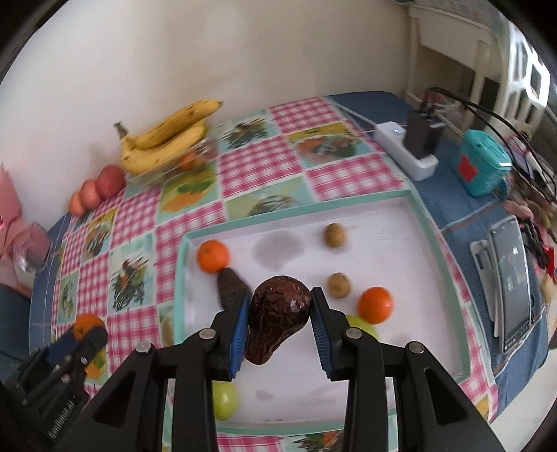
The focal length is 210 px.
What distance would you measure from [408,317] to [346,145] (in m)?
0.266

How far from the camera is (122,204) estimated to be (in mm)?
370

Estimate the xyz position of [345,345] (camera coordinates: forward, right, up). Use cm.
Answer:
(7.2, 2.6, -4.1)

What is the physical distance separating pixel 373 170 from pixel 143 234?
0.372 meters

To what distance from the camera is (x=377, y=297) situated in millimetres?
173

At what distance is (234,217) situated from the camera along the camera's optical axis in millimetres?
282

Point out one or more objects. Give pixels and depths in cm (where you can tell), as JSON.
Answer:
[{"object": "teal box", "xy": [484, 163]}, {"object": "tray", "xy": [400, 205], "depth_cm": 24.2}, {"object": "power strip", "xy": [398, 147], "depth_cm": 26.6}, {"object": "dark brown avocado", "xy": [277, 319], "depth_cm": 10.0}]

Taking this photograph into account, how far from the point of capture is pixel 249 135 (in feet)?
1.256

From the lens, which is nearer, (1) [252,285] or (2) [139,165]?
(1) [252,285]

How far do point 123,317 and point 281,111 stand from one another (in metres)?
0.489

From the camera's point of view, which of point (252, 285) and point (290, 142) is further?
point (290, 142)

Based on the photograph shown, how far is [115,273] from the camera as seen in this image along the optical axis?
11.32 inches

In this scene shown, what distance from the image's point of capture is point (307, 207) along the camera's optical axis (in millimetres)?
239

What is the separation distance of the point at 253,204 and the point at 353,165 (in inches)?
6.05

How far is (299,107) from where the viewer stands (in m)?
0.395

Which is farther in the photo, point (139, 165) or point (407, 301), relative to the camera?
point (139, 165)

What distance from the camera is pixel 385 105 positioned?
37.2 cm

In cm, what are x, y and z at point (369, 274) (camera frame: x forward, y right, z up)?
(21.5, 10.0, -3.9)
